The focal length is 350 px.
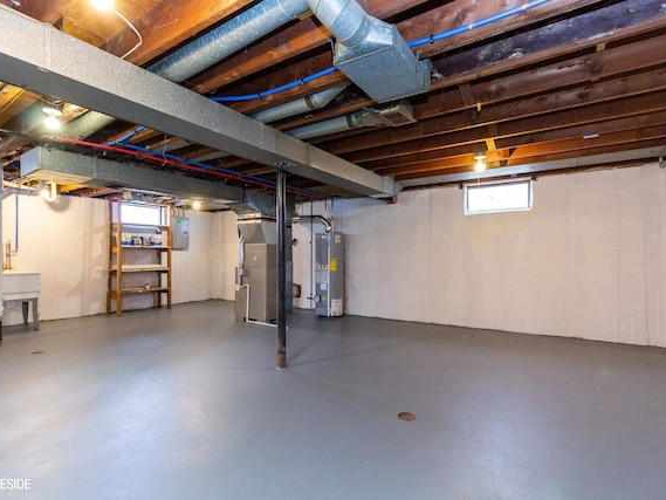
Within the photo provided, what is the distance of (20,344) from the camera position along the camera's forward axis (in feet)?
13.5

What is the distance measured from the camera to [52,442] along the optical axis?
205 centimetres

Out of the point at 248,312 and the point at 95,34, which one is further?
the point at 248,312

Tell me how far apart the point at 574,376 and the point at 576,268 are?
76.1 inches

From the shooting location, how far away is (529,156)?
427 centimetres

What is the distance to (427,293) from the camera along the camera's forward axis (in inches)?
226

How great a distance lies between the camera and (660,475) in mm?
1871

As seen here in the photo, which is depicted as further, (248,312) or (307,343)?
(248,312)

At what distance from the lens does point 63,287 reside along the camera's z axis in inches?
230

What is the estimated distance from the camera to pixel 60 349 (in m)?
3.95

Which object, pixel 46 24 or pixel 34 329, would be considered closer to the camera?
pixel 46 24

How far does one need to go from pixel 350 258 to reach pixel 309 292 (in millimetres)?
1143

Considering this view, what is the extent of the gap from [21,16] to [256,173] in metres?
3.34

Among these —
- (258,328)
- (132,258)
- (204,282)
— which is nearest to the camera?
(258,328)

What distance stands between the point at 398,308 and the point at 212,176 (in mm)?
3640

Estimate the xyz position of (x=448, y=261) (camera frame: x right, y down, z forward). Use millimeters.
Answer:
(1803, 182, 5579)

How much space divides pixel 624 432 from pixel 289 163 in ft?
10.7

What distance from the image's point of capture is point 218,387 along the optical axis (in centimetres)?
293

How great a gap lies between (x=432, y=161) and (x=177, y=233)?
18.3 feet

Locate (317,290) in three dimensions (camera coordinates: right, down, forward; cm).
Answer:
(-28, 72, 618)

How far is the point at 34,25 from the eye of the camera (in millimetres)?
1598

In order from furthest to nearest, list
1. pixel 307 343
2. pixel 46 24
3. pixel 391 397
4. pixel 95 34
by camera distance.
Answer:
pixel 307 343, pixel 391 397, pixel 95 34, pixel 46 24

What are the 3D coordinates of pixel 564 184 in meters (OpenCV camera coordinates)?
(3.08, -0.88, 4.80)
